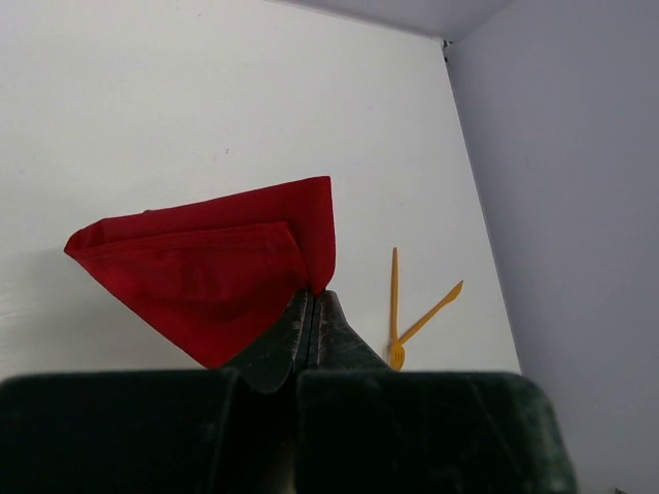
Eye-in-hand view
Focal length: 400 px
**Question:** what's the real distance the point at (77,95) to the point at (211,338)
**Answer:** ~29.8 centimeters

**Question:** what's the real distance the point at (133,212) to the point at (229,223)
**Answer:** ~24.1 centimeters

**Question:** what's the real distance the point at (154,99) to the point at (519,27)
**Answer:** ~59.1 centimeters

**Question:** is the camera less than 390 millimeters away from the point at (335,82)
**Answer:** no

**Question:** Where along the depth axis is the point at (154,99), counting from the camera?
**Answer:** It's 39.7 centimeters away.

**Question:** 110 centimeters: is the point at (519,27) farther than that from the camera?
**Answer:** no

